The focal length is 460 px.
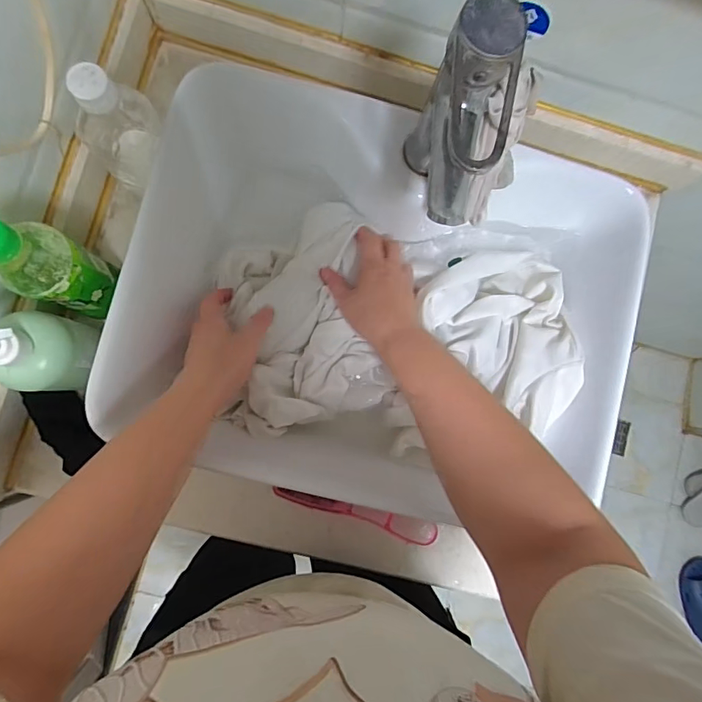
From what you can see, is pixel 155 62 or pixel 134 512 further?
pixel 155 62

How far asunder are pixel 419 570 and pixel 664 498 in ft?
3.815

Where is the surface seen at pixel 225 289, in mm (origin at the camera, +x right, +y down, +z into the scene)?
(-131, -64, 480)

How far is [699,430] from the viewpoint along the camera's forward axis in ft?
4.617

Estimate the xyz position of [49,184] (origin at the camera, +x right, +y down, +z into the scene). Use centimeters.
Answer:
(-30.1, -16.6, 45.7)

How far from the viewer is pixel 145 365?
1.385 ft

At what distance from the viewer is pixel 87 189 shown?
1.624 feet

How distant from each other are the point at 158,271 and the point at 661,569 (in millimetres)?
1528

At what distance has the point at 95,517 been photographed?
30.3cm

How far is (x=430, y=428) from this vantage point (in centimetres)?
37.9

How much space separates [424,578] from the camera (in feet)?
1.749

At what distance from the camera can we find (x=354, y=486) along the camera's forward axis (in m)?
0.431

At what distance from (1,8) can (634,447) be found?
164.2 centimetres

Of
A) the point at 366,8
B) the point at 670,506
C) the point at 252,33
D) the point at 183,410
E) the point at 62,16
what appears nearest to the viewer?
the point at 183,410

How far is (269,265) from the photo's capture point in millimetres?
480

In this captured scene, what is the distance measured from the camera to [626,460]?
136.6 cm

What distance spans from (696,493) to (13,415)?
66.74 inches

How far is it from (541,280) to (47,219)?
20.48 inches

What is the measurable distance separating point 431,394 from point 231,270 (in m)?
0.254

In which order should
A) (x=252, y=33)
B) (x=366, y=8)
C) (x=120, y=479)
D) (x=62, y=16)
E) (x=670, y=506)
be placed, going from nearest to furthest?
(x=120, y=479), (x=62, y=16), (x=366, y=8), (x=252, y=33), (x=670, y=506)

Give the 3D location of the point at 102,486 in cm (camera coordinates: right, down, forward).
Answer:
(-16.9, 9.2, 31.1)

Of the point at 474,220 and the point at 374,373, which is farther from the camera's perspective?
the point at 374,373
